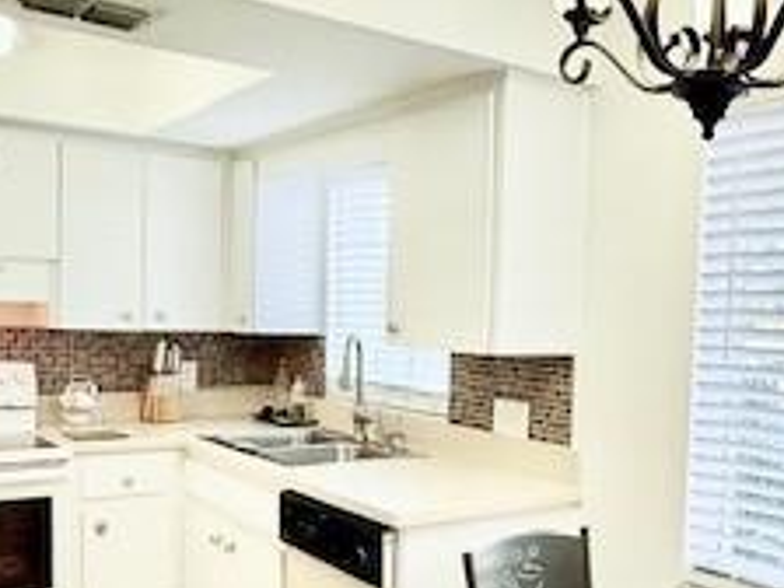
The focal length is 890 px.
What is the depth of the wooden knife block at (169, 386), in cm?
405.5
